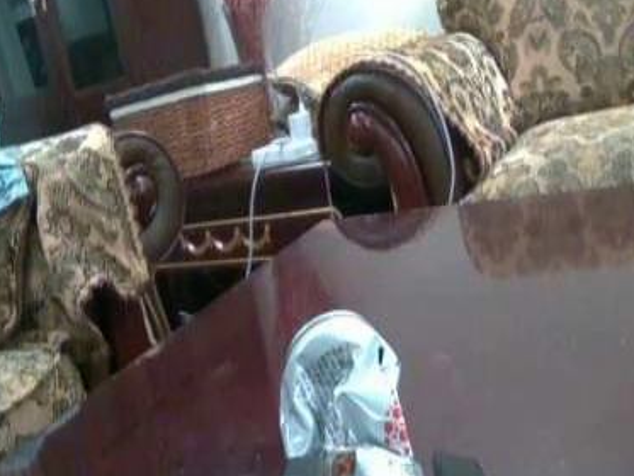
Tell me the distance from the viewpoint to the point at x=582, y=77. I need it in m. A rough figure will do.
1.48 m
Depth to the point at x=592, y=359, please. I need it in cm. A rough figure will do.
32 cm
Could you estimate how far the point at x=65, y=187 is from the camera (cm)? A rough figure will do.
95 cm
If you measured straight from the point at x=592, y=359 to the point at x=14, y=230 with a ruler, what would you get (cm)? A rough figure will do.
91 cm
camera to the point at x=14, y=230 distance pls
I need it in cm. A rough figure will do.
94 cm
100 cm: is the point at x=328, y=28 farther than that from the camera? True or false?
true
